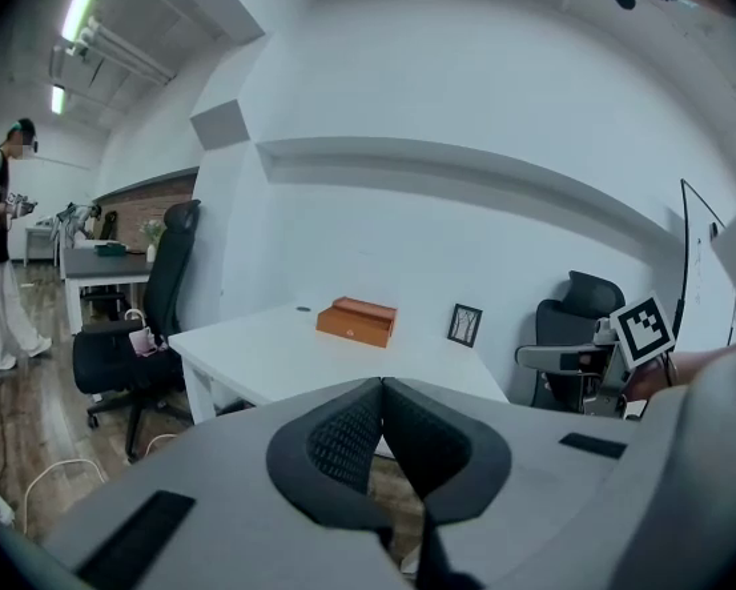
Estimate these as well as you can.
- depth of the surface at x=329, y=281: 94.8 centimeters
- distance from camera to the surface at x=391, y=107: 62.6 centimeters
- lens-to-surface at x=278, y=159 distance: 95.2 centimeters
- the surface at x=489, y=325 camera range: 79.2 centimeters
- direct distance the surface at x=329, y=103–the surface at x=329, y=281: 84.4 centimeters
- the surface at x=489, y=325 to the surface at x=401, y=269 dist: 46.4 centimeters
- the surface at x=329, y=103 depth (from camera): 68.5 centimeters
